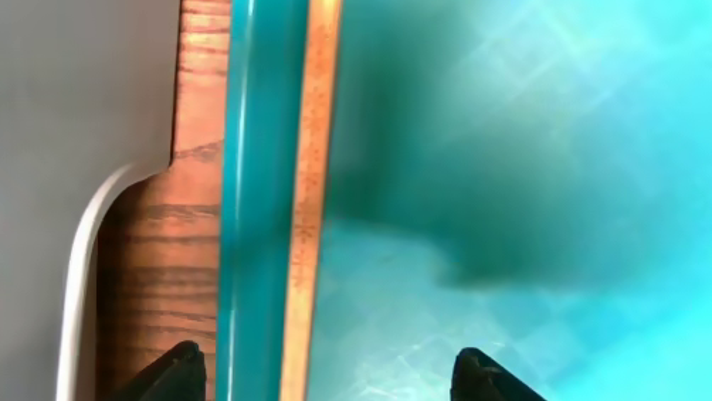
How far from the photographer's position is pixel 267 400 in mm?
122

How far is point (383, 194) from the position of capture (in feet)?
0.364

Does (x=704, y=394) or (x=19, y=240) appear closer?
(x=19, y=240)

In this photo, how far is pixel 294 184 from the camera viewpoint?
11.1 cm

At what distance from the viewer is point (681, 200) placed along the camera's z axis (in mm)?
106

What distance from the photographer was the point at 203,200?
0.122m

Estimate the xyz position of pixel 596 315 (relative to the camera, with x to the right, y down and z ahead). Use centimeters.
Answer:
(5.8, 2.8, 11.3)

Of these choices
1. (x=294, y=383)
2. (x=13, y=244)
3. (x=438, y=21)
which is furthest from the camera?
(x=294, y=383)

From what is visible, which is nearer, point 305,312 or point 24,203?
point 24,203

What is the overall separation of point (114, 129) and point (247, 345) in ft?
0.196

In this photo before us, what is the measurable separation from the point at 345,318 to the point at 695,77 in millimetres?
95

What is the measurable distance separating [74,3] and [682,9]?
0.119 m

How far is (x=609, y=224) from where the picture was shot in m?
0.108

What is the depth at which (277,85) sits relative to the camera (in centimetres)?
10.0

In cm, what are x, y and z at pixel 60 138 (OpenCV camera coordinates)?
(-5.5, -1.2, 8.2)

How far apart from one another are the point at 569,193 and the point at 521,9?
0.042 meters

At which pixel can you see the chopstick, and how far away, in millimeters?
(316, 160), 109 millimeters

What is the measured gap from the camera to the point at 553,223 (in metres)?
0.109
